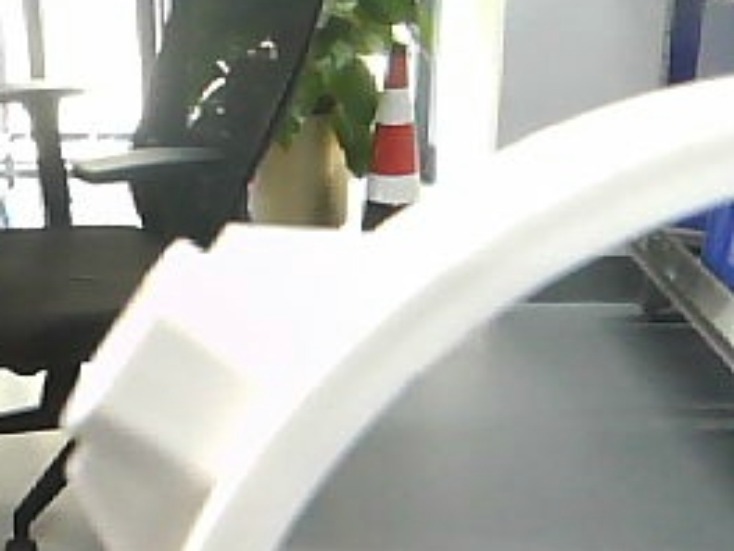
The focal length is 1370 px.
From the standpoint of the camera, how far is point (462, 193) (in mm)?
92

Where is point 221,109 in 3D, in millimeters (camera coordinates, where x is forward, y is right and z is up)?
(2201, -230, 262)

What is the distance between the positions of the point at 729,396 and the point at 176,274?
278.4 centimetres

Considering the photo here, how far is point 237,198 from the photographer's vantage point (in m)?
2.10

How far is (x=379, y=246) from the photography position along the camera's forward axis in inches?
3.60

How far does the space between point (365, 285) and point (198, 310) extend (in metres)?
0.01

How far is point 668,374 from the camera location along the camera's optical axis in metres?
2.87

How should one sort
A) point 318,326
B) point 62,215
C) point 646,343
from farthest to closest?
point 646,343
point 62,215
point 318,326

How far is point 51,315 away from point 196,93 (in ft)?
1.60

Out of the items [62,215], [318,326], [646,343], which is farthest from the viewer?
[646,343]

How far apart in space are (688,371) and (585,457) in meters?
0.46

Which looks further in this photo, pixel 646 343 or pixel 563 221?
pixel 646 343

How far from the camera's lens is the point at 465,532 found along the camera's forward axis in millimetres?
2261

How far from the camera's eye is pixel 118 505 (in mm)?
97

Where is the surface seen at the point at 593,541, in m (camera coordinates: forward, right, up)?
(2.258, 0.352, -0.421)

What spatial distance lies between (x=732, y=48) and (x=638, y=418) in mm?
883

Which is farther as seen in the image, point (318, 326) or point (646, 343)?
point (646, 343)

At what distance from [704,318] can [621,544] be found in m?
0.40

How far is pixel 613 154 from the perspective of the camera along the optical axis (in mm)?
89

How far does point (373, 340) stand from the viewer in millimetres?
86

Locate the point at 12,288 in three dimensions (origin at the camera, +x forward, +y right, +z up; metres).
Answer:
(2.128, -0.553, -0.019)

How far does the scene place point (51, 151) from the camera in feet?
7.83
